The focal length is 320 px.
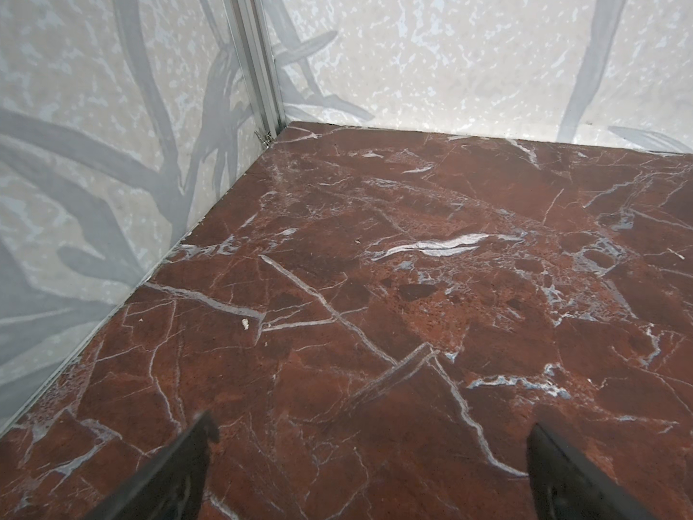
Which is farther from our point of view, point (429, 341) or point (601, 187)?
point (601, 187)

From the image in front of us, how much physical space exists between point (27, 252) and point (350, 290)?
23.2 cm

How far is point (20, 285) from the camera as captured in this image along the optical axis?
247 mm

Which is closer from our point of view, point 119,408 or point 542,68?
point 119,408

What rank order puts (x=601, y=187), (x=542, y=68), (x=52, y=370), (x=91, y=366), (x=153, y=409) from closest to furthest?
(x=153, y=409), (x=91, y=366), (x=52, y=370), (x=601, y=187), (x=542, y=68)

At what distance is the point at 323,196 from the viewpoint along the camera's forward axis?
1.053ft

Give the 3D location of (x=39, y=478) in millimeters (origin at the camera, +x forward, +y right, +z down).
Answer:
(177, -156, 105)

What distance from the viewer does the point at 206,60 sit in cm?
36.7

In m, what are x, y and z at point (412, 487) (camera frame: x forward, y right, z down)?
(0.154, 0.033, 0.103)

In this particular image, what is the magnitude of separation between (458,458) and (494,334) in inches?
2.98

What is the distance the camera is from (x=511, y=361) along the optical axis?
190 millimetres

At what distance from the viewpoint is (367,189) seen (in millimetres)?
323

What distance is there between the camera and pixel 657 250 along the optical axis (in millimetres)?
235

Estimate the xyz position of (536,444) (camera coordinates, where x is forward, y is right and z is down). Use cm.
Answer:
(8.6, 5.3, 4.8)

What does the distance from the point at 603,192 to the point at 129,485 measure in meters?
0.373

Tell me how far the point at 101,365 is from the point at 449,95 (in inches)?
16.55

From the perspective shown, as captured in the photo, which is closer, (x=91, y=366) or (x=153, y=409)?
(x=153, y=409)

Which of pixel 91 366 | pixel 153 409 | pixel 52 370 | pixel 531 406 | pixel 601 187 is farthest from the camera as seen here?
pixel 601 187

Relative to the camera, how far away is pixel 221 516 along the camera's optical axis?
156 mm

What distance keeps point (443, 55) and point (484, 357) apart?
0.329 meters

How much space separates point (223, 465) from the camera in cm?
17.1

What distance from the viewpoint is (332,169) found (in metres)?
0.354

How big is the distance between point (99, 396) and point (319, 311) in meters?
0.138
